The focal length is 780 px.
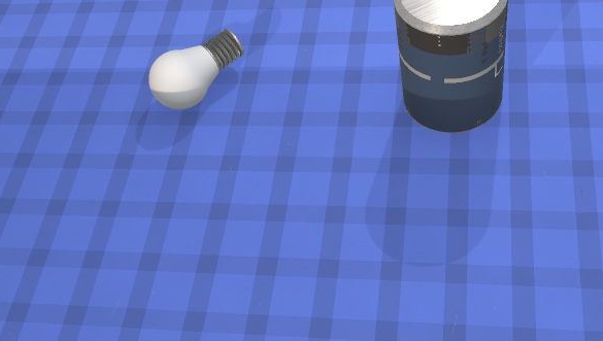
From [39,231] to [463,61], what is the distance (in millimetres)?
329

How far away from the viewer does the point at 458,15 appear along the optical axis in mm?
487

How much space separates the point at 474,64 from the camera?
50.9 cm

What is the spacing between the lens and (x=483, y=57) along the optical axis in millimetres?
508

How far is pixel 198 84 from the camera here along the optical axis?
1.976 ft

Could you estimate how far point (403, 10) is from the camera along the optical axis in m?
0.499

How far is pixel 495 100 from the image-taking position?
0.557m

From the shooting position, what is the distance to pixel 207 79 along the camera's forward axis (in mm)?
611

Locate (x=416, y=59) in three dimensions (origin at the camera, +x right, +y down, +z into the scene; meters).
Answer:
(0.077, -0.074, 0.518)

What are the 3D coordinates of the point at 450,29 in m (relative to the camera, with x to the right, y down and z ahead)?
(0.093, -0.088, 0.484)

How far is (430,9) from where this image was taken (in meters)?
0.494

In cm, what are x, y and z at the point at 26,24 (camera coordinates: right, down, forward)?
(-25.0, -13.3, 72.2)

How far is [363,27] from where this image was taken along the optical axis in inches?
25.54

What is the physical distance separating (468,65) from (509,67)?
0.104 meters
